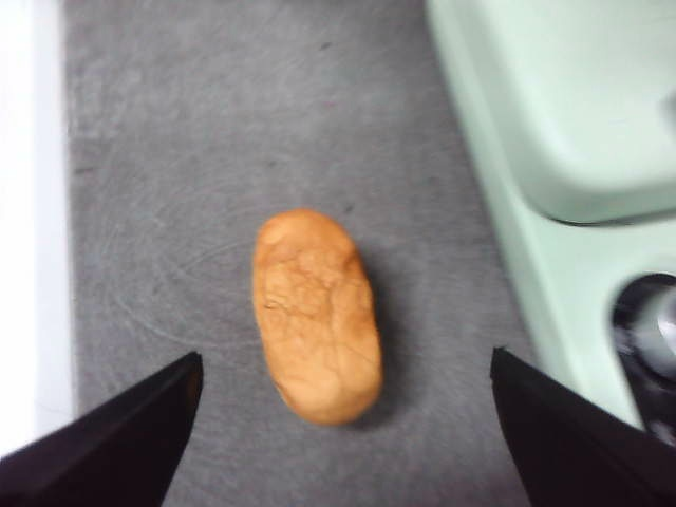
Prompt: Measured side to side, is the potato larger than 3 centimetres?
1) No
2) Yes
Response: 2

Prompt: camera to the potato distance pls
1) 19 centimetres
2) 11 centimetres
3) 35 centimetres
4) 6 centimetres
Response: 1

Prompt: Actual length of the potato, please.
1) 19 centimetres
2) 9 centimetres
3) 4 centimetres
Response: 2

